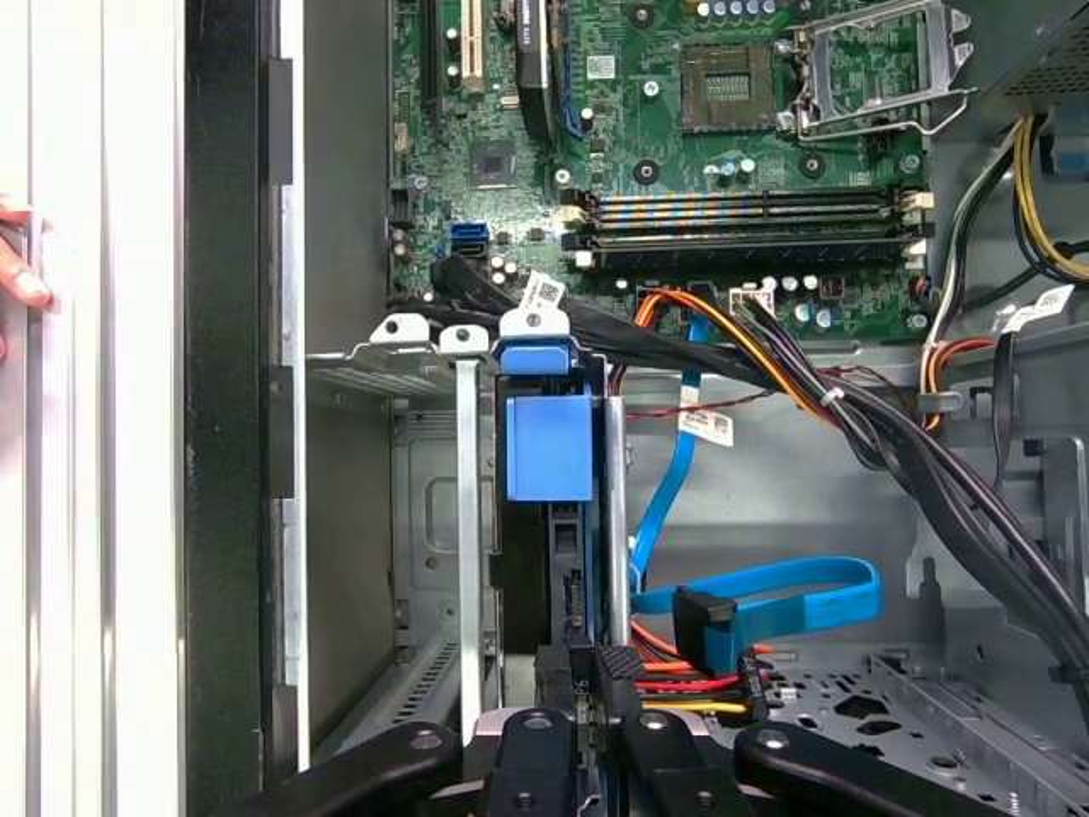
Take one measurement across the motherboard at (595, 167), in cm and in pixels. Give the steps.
Physical size ~ 24.6 cm
Endpoints: (394, 165), (926, 171)
Size in the image = sqrt((926 - 394)**2 + (171 - 165)**2) = 532 px
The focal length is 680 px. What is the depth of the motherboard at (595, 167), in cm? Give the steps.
Depth = focal length * physical size / size in the image = 680 * 24.6 / 532 = 31.4 cm
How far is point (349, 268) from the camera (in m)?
0.25
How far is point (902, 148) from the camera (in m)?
0.30
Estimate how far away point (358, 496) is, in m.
0.27
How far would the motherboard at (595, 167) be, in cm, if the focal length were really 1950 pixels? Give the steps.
Depth = focal length * physical size / size in the image = 1950 * 24.6 / 532 = 90.2 cm
